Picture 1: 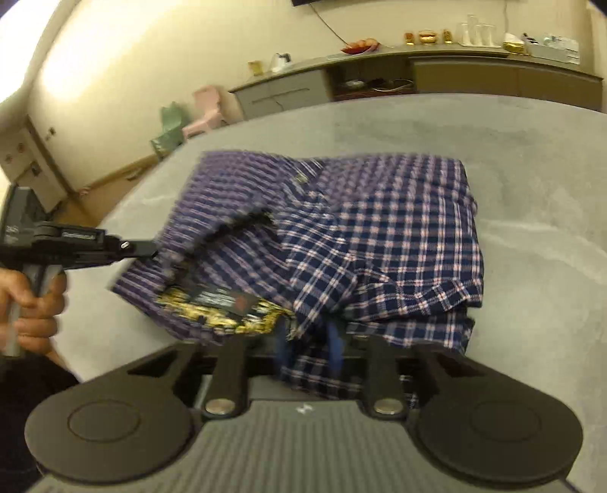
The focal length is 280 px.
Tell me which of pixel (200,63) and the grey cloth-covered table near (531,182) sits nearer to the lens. grey cloth-covered table near (531,182)
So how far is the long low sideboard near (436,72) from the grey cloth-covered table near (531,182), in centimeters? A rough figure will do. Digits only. 135
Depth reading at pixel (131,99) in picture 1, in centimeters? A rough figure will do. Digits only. 214
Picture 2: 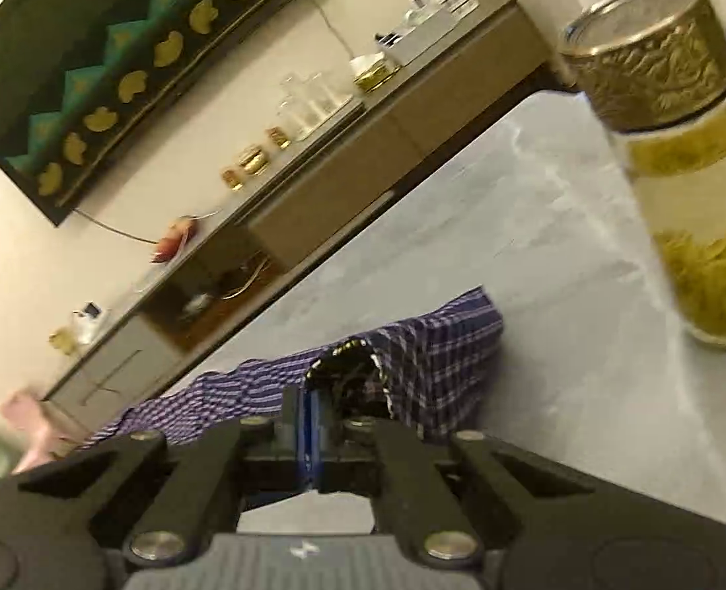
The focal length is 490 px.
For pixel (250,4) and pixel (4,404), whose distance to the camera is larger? pixel (4,404)
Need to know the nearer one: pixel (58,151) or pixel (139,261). pixel (58,151)
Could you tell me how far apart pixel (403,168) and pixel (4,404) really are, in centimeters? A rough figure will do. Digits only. 228
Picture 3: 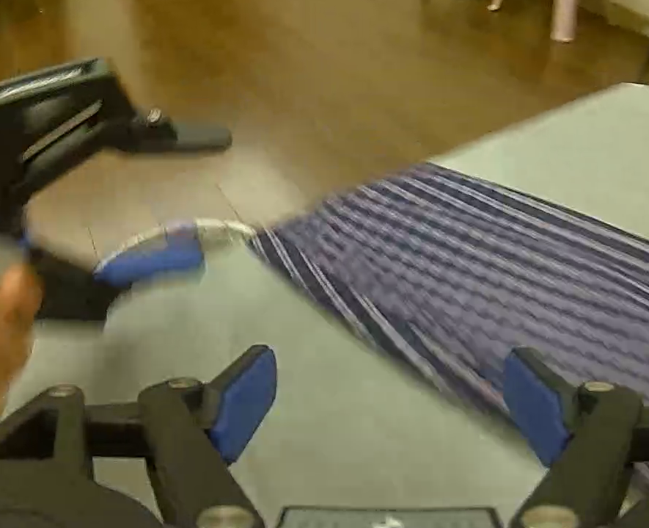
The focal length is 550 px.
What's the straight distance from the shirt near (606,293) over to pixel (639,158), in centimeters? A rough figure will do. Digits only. 15
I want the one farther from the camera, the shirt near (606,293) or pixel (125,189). pixel (125,189)
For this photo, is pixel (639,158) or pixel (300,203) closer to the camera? pixel (639,158)
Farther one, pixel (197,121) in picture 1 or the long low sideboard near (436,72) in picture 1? pixel (197,121) in picture 1
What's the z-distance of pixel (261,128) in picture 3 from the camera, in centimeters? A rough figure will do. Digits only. 142
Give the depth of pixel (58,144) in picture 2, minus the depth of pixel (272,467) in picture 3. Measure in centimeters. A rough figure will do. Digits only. 131
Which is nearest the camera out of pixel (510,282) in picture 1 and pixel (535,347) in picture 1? pixel (535,347) in picture 1
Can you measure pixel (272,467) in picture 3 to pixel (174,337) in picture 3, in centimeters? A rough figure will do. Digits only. 10
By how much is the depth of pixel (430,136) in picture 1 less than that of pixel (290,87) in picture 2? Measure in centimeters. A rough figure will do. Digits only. 132
